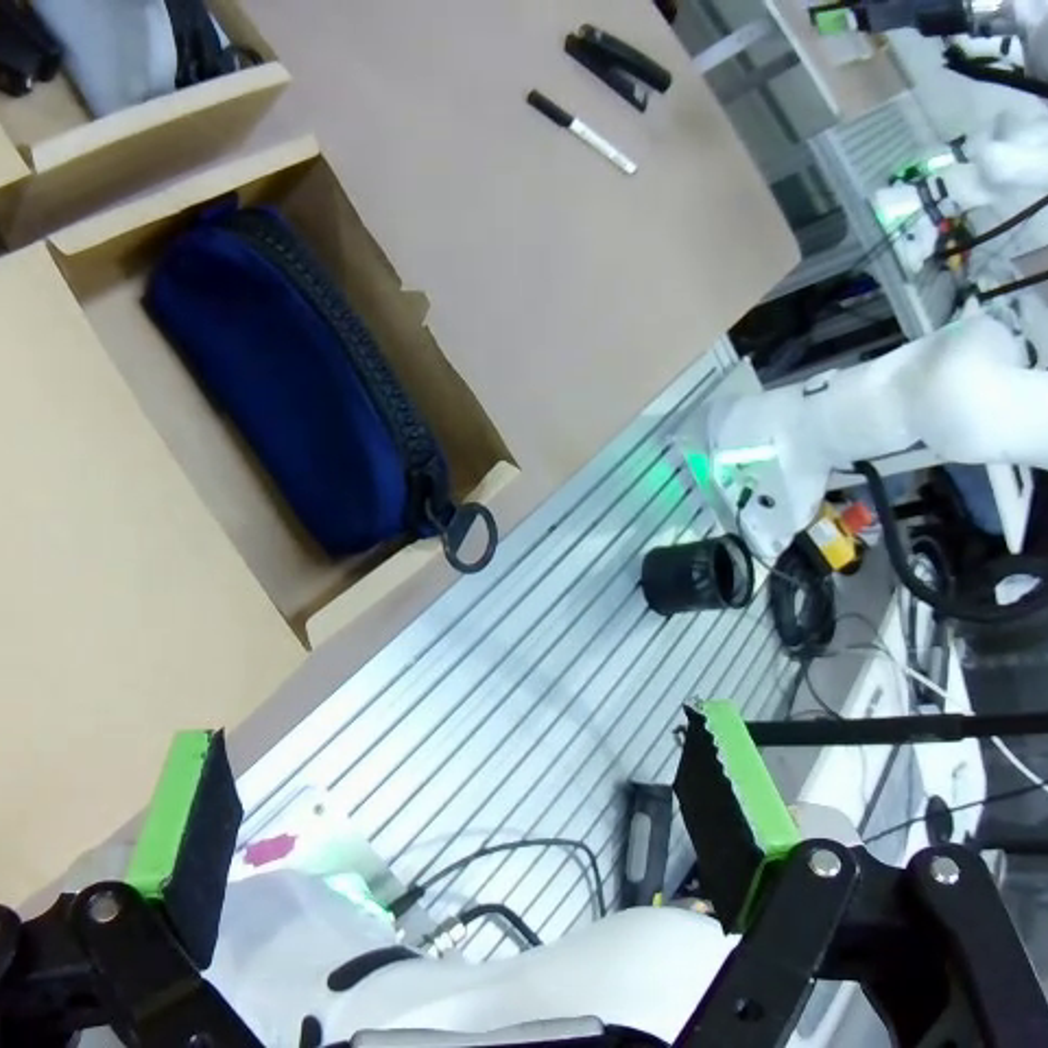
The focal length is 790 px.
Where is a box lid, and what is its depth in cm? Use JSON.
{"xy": [3, 588], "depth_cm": 30.9}
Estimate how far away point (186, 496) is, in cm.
36.1
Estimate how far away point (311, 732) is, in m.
0.624
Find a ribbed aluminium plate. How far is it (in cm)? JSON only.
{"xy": [501, 721], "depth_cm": 73.0}
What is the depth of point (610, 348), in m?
0.674
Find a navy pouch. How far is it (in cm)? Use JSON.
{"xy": [245, 304], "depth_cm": 42.3}
